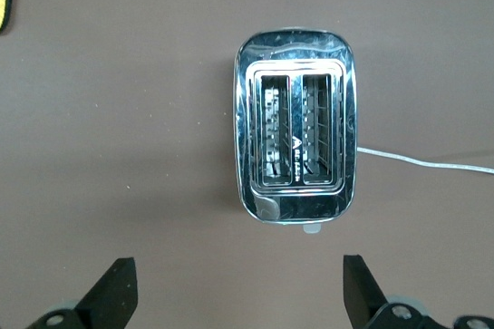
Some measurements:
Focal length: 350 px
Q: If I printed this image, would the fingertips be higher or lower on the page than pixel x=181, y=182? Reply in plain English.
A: The fingertips are lower in the image.
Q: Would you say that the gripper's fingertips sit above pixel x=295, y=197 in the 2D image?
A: No.
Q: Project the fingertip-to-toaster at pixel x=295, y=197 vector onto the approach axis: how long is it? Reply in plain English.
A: Around 28.3 cm to go.
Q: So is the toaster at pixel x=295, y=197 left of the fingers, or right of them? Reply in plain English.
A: Confirmed: right.
